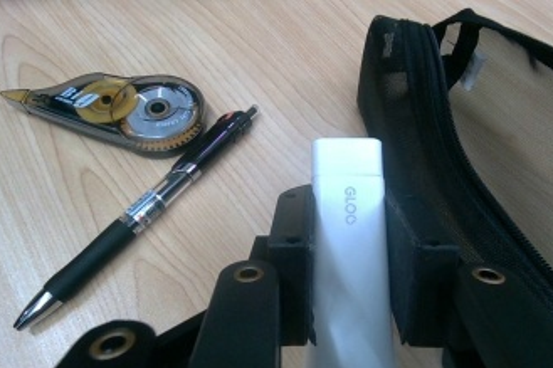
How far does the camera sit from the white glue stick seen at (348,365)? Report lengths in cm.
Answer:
8.6
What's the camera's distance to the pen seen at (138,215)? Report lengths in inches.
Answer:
6.5
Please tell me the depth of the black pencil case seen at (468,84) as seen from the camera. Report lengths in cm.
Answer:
21.2
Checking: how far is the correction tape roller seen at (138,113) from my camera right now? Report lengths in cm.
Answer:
19.0
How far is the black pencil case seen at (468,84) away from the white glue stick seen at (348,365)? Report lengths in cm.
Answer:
18.5
